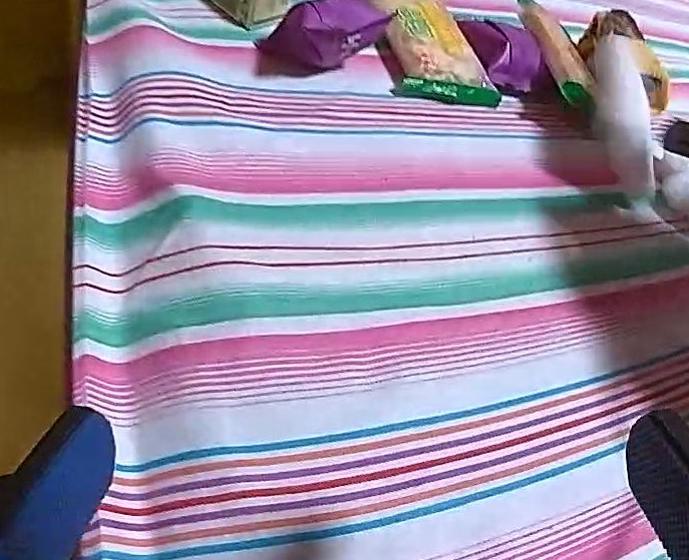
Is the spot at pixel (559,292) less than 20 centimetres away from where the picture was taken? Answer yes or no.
No
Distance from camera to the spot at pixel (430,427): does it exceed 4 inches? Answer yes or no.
Yes
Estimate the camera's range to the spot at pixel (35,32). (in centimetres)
23.6 centimetres
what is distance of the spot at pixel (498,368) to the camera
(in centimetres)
22.9 centimetres
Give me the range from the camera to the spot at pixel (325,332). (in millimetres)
219 millimetres
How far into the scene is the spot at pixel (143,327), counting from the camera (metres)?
0.210 metres
